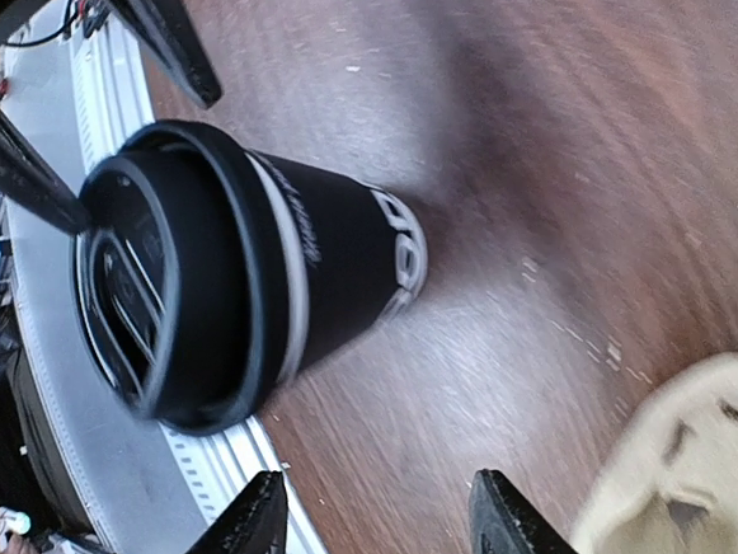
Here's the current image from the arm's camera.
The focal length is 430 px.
(1) How far is the spot at pixel (601, 254) from me, looking through this camera in inches? Just the number.
Solution: 5.7
(2) How far is the spot at pixel (509, 384) from me, looking through this camera in inches? Just the number.
Solution: 6.7
(3) How far is the spot at pixel (666, 75) from me, looking through this camera in inches? Just the number.
Solution: 4.8
(4) How far is the spot at pixel (733, 224) from me, looking through this camera in inches? Just the number.
Solution: 4.6
